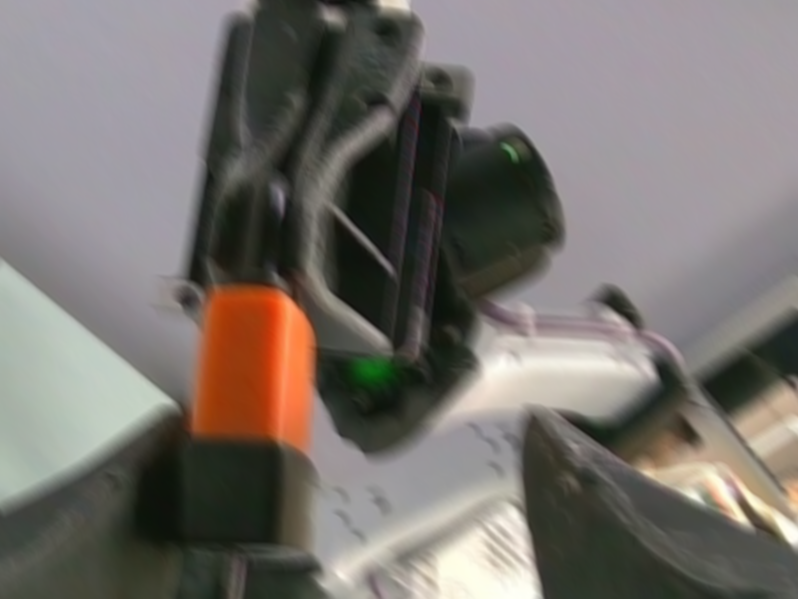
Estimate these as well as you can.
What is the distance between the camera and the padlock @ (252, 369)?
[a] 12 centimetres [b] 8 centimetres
a
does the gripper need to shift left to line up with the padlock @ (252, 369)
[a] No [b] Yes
b
